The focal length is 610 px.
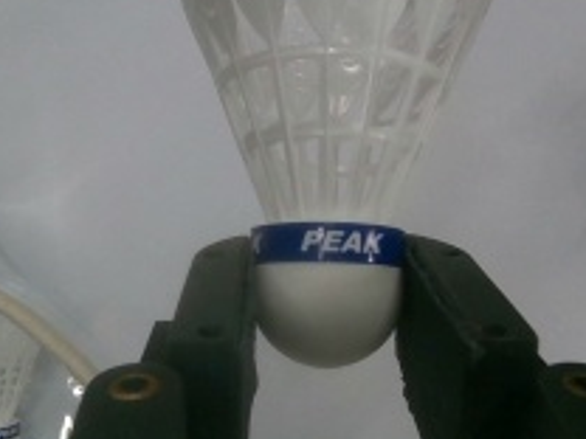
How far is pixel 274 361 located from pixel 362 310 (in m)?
0.260

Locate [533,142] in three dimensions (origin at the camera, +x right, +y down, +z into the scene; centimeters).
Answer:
(17.5, -5.6, 45.6)

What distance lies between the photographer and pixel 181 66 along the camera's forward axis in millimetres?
386

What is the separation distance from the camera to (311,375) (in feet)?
1.152

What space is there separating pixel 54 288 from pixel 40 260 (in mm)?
17

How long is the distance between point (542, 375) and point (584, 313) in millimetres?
393

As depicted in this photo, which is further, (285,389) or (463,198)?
(463,198)

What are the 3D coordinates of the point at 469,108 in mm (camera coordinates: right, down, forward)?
(125, -79, 447)

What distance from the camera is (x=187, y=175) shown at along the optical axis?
365 mm

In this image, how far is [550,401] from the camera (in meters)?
0.069

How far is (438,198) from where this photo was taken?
1.366 feet

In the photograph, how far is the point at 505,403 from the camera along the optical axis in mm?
76

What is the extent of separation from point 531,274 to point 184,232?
0.236 metres

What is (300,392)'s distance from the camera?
13.62 inches

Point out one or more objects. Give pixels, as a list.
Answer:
- shuttlecock (333, 111)

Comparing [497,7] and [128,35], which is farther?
[497,7]

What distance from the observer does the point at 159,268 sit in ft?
1.125
